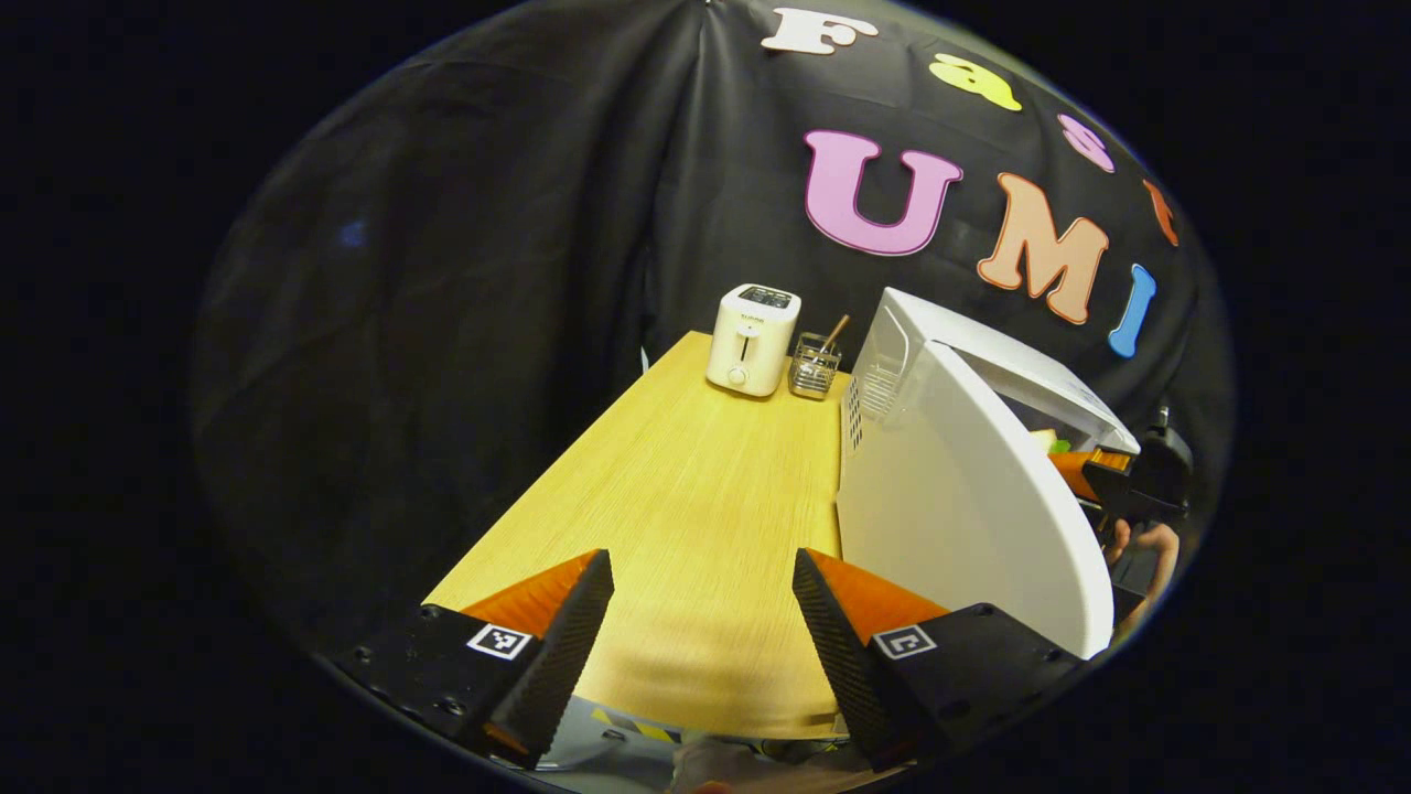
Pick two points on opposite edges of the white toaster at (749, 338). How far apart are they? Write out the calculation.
Actual span ≈ 12.1 cm
Opposite edges: (714, 329), (787, 349)
Apparent span = √((787 − 714)² + (349 − 329)²) = 76 px
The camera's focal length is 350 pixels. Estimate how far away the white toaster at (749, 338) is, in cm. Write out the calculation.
Depth = focal length × actual span ÷ apparent span = 350 × 12.1 ÷ 76 = 55.7 cm
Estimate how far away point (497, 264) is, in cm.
36.0
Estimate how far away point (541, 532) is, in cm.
28.9
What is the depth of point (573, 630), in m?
0.08
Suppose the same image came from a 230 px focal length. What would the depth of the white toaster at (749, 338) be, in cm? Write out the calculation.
Depth = focal length × actual span ÷ apparent span = 230 × 12.1 ÷ 76 = 36.6 cm
